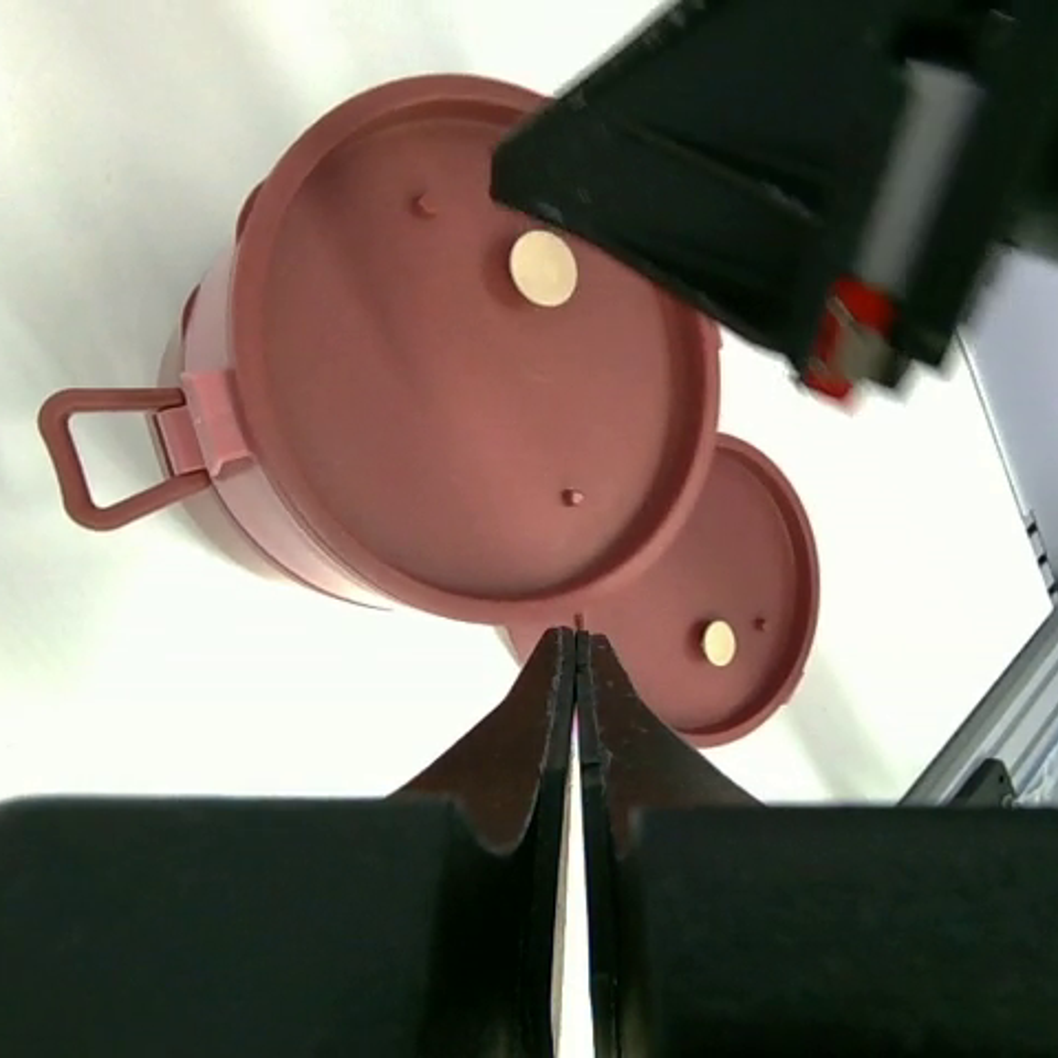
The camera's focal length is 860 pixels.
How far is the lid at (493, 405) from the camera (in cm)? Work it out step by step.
Physical span ≈ 14.2 cm
Endpoints: (295, 146), (627, 580)
Span in pixels = √((627 - 295)² + (580 - 146)²) = 546 px
Distance from the camera = focal length · physical span / span in pixels = 860 · 14.2 / 546 = 22.4 cm
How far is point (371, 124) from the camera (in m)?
0.21
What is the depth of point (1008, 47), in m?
0.10
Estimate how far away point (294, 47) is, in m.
0.36
